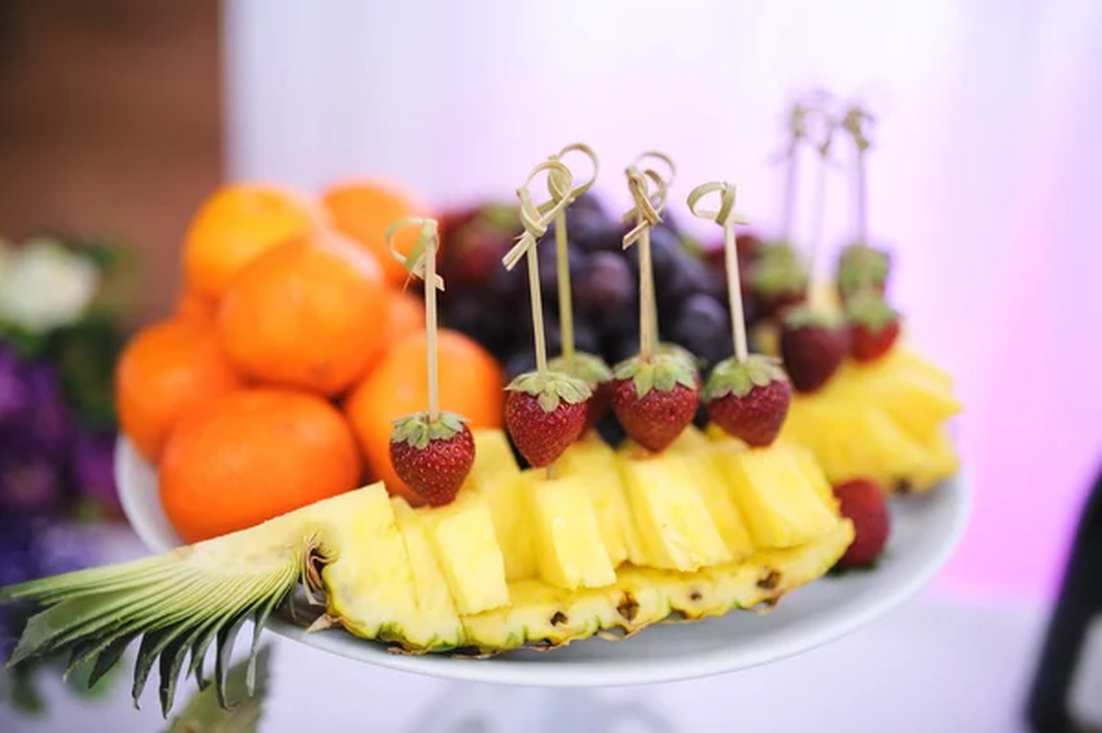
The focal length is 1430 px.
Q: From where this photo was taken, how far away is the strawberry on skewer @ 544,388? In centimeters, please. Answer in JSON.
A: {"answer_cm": 50}
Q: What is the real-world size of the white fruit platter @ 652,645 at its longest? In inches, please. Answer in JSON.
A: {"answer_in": 11}
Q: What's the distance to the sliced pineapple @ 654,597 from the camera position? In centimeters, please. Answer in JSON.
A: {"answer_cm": 50}
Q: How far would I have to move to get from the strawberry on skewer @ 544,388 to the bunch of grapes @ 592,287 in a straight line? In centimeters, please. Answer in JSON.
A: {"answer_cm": 10}
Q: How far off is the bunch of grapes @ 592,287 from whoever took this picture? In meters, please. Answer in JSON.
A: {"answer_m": 0.59}
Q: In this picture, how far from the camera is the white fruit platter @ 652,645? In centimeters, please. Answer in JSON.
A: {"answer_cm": 52}
